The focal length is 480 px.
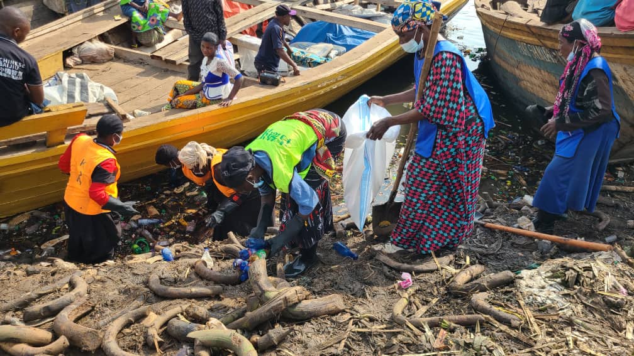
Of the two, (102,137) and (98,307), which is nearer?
(98,307)

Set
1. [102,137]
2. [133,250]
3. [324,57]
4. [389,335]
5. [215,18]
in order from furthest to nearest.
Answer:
[324,57], [215,18], [133,250], [102,137], [389,335]

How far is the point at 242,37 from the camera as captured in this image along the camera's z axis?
25.6ft

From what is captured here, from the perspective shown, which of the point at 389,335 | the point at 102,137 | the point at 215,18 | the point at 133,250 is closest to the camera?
the point at 389,335

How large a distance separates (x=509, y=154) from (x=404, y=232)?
3.83 m

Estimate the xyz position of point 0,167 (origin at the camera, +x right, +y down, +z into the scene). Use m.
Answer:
(-3.00, -0.10, 4.59)

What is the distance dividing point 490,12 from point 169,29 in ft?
17.7

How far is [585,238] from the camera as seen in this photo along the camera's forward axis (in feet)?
14.2

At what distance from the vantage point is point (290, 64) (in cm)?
675

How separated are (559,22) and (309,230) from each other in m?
4.85

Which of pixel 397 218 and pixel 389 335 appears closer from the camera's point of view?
pixel 389 335

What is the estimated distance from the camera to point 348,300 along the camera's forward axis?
333 cm

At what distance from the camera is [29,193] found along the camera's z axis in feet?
16.8

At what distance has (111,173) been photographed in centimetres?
404

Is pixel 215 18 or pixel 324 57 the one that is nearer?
pixel 215 18

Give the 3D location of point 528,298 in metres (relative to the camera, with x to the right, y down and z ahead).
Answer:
(1.34, 0.77, 3.08)

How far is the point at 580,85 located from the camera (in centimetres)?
381

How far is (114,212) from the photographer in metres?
4.54

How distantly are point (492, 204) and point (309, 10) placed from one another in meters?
5.29

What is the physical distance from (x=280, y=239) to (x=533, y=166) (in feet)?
15.1

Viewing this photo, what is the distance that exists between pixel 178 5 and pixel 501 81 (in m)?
6.07

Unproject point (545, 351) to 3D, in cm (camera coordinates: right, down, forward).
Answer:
(125, 95, 265)

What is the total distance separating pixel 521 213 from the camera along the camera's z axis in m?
4.79
